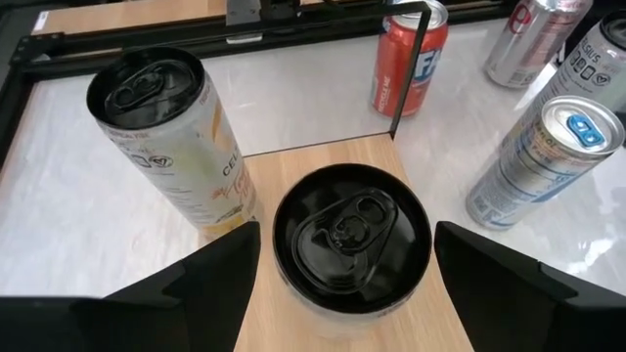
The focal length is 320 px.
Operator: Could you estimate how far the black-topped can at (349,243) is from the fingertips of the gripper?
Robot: Around 4 mm
